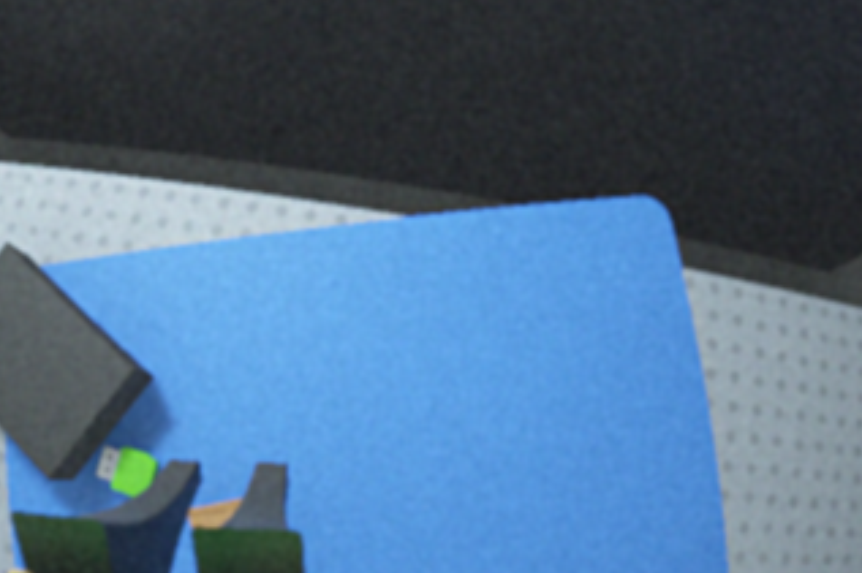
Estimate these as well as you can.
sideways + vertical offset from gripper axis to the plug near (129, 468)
3.0 inches left, 2.7 inches down
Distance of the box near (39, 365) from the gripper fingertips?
7.1 inches
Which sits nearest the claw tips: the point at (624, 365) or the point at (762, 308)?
the point at (624, 365)
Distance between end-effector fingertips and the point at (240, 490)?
6.2 inches
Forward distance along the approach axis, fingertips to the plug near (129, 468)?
5.2 inches
